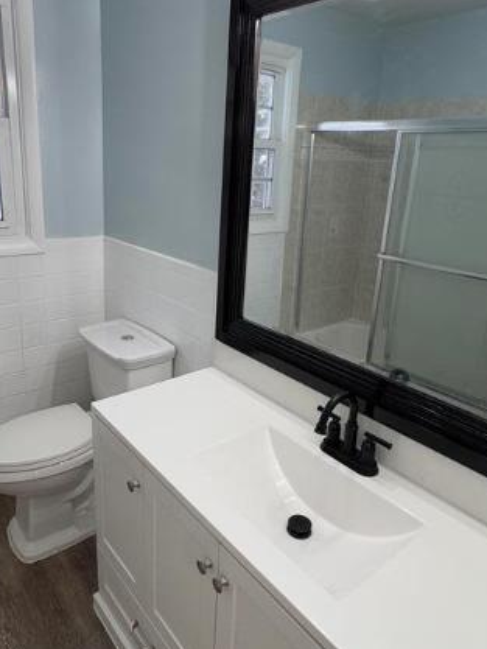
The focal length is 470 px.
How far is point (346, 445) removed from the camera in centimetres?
114

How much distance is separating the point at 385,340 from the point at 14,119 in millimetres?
1627

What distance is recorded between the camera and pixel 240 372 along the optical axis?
4.92 feet

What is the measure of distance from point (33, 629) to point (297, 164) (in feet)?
5.38

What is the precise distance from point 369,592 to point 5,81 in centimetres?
201

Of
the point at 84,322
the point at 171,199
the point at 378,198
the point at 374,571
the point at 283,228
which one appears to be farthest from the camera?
the point at 84,322

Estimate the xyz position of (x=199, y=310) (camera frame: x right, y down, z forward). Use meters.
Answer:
(-0.16, -0.05, 1.61)

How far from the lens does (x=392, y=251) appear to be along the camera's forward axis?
1144 mm

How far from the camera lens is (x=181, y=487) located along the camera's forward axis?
3.35ft

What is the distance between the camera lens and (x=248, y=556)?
877mm

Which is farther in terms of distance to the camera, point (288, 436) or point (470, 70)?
point (288, 436)

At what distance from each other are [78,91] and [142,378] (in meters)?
1.22

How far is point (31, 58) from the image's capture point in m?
1.70

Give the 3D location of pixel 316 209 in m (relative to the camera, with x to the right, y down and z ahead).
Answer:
(0.20, -0.32, 1.29)

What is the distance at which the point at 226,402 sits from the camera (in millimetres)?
1377

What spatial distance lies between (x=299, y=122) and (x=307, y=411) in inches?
31.0

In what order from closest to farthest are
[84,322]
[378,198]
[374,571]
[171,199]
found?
[374,571] < [378,198] < [171,199] < [84,322]

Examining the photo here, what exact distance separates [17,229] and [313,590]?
1747 millimetres

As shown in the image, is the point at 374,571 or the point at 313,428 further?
the point at 313,428

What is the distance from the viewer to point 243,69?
1.26 meters

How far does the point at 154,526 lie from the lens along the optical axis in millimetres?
1149

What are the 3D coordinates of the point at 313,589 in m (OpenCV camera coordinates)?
(0.11, 0.44, 0.83)

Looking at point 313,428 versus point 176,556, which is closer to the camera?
point 176,556
